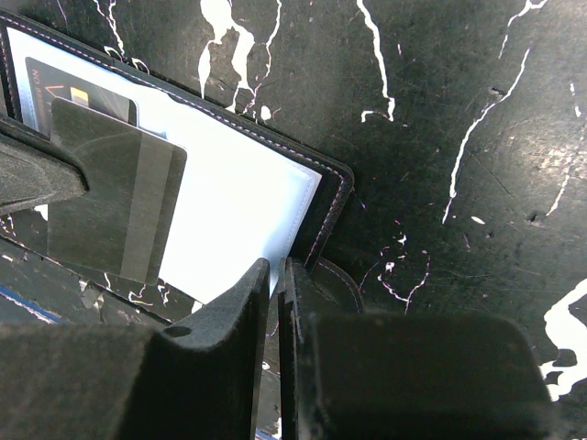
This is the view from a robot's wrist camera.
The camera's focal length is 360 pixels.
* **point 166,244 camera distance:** 7 in
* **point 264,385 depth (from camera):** 9 in
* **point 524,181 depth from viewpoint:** 4 in
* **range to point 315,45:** 4 in
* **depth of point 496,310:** 5 in
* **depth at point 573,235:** 4 in
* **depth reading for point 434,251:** 5 in
